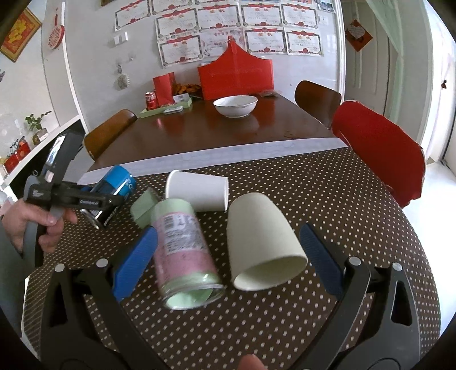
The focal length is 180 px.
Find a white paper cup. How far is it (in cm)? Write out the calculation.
Pixel: (199, 191)
Edge pixels: (165, 187), (228, 196)
Span in the image = sqrt((228 - 165)^2 + (196 - 187)^2) = 64 px
Physical span ≈ 9.5 cm
Distance = focal length * physical span / span in the image = 180 * 9.5 / 64 = 26.7 cm
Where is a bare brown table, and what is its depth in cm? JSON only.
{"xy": [199, 131], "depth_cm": 56.8}
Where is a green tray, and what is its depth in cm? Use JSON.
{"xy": [151, 113], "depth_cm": 86.4}
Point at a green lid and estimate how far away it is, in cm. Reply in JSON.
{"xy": [142, 211], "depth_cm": 23.7}
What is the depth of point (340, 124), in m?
0.557
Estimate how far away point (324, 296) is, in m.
0.152
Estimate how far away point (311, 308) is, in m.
0.144
